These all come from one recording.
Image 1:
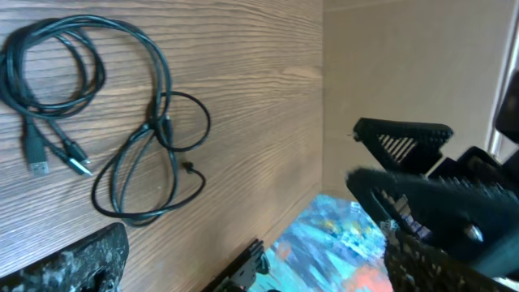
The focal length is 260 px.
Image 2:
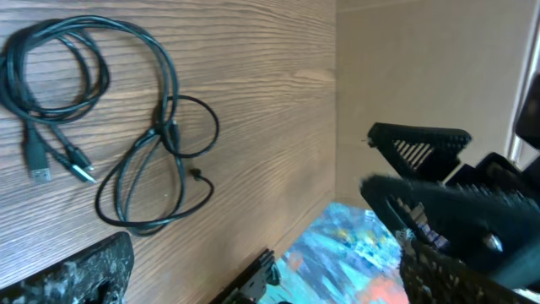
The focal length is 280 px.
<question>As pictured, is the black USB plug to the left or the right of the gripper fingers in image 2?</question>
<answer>left</answer>
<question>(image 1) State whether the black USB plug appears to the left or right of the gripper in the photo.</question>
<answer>left</answer>
